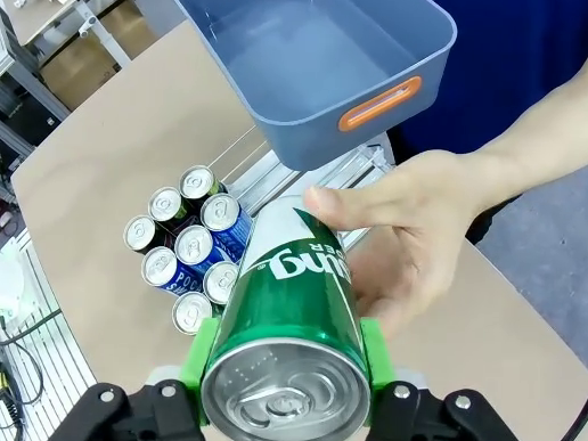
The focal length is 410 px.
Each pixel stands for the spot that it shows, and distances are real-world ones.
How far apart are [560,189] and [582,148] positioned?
4.721 feet

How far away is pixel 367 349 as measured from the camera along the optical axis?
0.401 ft

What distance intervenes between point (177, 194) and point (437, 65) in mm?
381

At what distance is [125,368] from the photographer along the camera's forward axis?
60.3cm

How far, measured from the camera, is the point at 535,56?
0.394 meters

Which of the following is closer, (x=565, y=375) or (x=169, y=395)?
(x=169, y=395)

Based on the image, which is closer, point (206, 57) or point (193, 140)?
point (193, 140)

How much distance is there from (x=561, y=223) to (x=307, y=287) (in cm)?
166.9

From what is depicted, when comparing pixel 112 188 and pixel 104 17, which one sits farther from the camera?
pixel 104 17

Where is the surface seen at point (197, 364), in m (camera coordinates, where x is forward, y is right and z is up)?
(0.115, -0.029, -0.043)

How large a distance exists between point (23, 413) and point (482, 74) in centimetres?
111.9

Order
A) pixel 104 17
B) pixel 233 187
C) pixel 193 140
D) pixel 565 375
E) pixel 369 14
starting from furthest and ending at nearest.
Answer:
pixel 104 17
pixel 193 140
pixel 233 187
pixel 565 375
pixel 369 14

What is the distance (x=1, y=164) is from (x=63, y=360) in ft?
5.234

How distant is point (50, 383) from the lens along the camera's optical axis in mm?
753

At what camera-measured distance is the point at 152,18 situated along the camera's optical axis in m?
2.214

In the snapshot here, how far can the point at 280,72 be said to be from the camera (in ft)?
1.430

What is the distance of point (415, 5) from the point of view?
1.082ft

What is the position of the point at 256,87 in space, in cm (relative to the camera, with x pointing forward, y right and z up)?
(43.3, -4.0, 14.6)

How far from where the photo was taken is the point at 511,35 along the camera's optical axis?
399 millimetres

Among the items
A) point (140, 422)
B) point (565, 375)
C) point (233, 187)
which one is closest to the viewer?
point (140, 422)

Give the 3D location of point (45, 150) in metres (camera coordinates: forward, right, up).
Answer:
(0.822, -0.577, 0.164)

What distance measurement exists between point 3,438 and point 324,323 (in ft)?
3.486

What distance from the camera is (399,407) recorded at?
0.313ft
